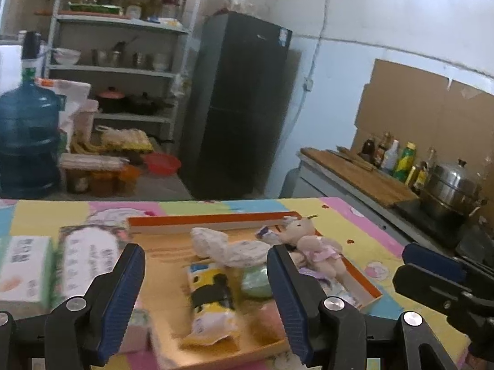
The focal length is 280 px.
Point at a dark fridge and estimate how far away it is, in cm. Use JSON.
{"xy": [244, 74], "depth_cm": 194.4}
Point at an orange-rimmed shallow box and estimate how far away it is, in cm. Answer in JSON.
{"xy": [164, 238], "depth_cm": 39.4}
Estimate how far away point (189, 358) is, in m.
0.22
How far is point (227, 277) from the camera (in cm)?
32.9
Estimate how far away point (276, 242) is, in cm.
37.8
